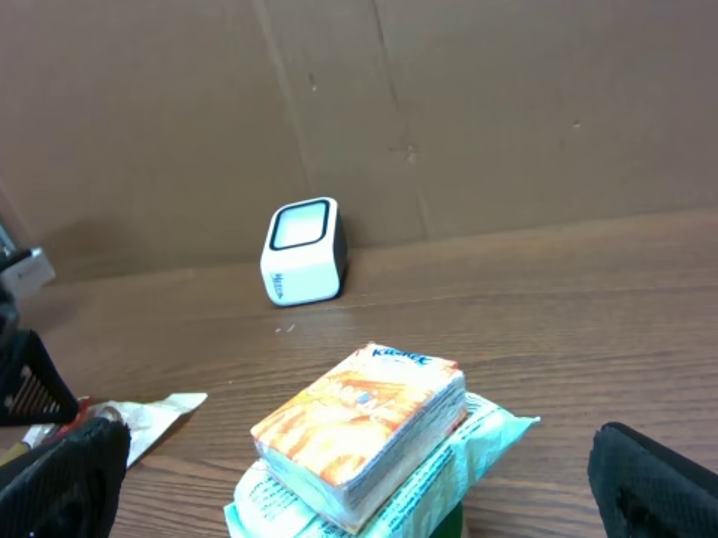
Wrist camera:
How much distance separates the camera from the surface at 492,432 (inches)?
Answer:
8.0in
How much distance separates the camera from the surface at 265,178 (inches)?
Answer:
26.9in
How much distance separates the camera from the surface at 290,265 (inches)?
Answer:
21.7in
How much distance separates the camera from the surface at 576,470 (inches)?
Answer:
11.3in
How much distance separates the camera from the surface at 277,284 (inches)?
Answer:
22.2in
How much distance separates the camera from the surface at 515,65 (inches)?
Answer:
20.4in
